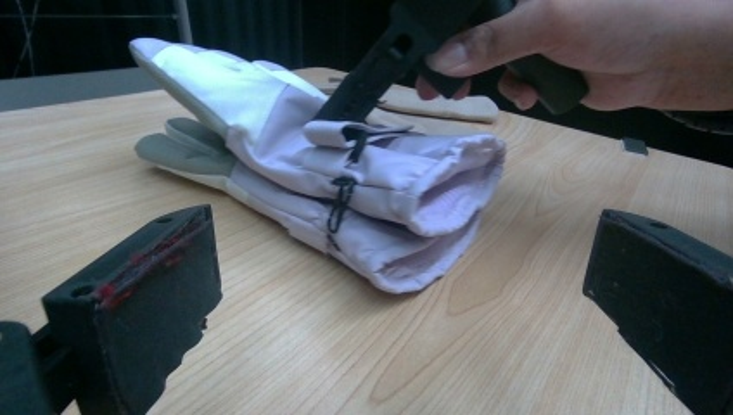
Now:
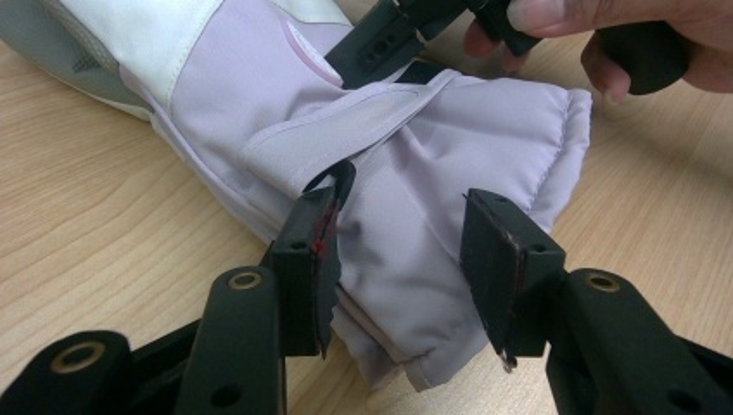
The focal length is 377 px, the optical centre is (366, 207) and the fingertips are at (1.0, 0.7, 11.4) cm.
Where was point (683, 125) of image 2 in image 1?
[621, 185]
